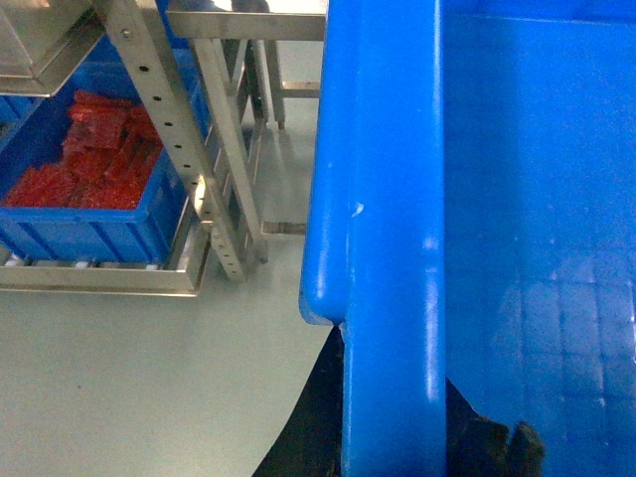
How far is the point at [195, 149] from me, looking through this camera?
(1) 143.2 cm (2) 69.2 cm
2
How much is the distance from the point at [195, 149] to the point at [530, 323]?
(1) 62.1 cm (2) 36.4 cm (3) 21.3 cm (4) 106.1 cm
1
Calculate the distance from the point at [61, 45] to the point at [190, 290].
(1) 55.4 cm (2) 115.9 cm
1
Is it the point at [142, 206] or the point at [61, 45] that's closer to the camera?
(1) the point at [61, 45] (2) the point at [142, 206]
1
